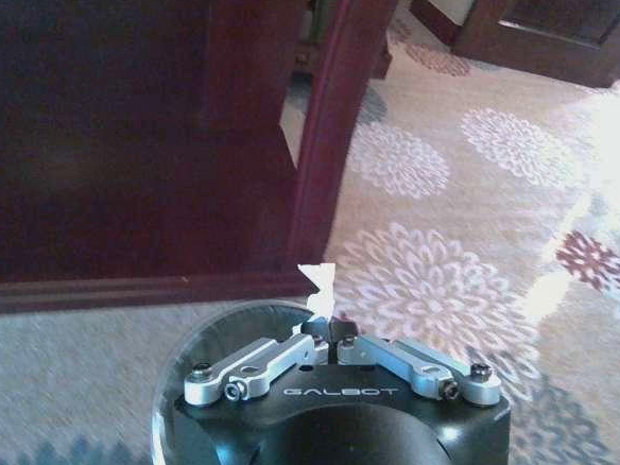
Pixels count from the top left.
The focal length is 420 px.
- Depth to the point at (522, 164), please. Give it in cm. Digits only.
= 131
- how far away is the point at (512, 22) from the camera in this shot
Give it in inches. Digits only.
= 70
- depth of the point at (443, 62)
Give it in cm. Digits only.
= 175
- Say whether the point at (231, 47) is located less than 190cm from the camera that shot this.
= yes
